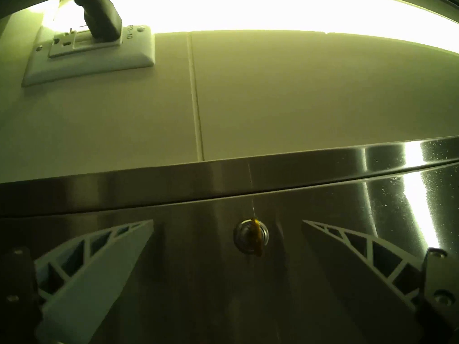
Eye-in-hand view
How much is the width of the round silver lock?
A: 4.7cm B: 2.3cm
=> B
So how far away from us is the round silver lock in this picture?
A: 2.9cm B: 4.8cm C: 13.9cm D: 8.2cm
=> C
